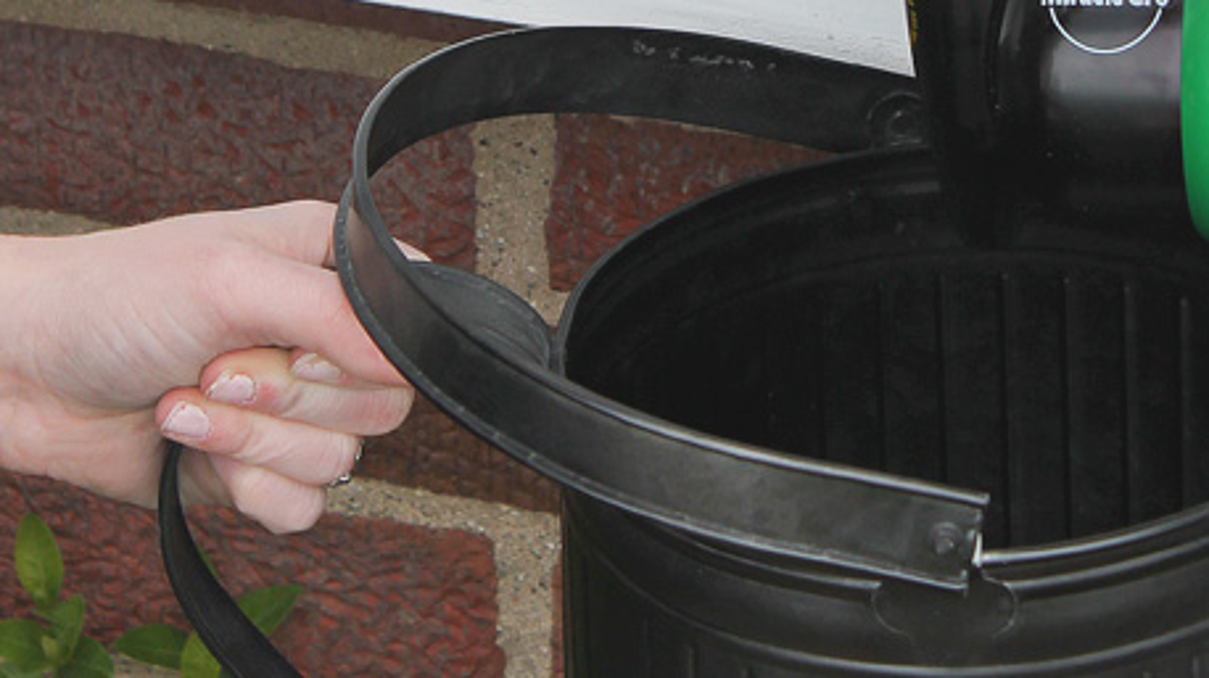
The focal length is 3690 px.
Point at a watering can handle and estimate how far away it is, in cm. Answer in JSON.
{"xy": [523, 354], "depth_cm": 81.9}
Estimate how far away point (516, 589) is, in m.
1.182
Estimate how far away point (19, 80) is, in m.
1.166
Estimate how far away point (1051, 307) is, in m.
0.989
